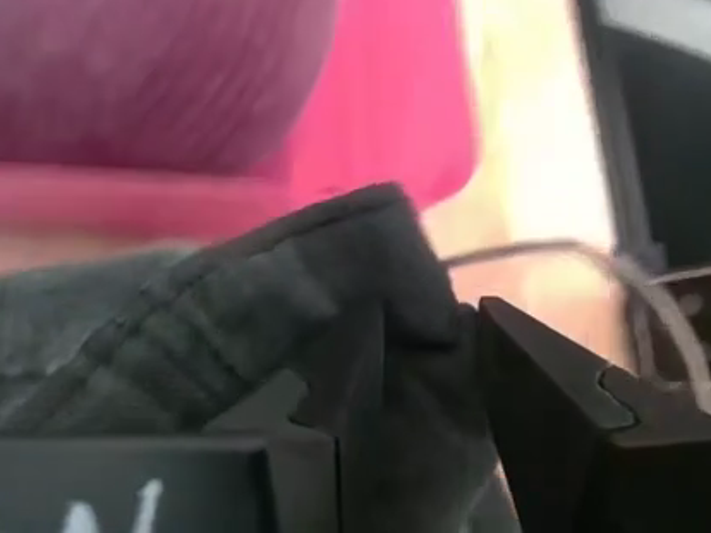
[request] Is a small leftward camera yaw a good way to centre the cloth at (122, 344)? Return JSON.
[reply] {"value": "yes"}
[request] Would the maroon fabric at (79, 40) appear on the right or left if this photo were shown mirrored? Return JSON.
[reply] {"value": "right"}
